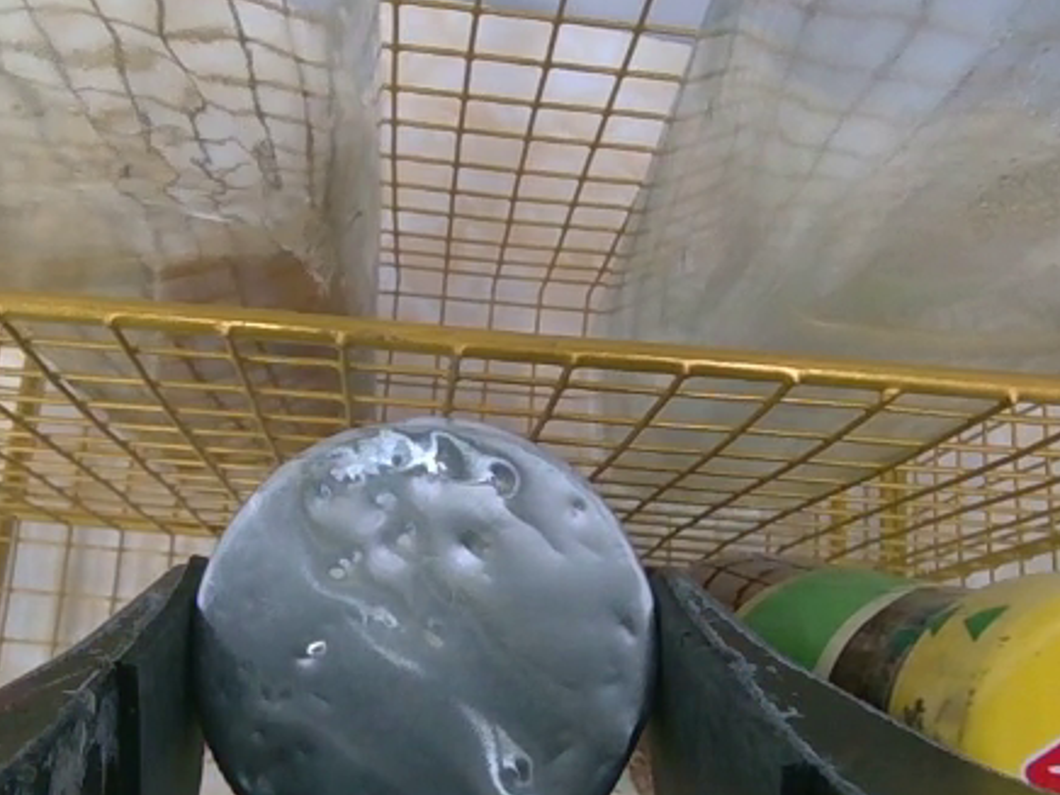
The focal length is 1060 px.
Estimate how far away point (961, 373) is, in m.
0.120
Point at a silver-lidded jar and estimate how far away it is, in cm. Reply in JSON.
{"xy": [421, 601], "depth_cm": 12.0}
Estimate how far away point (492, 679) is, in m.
0.120
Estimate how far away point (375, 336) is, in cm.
11.8
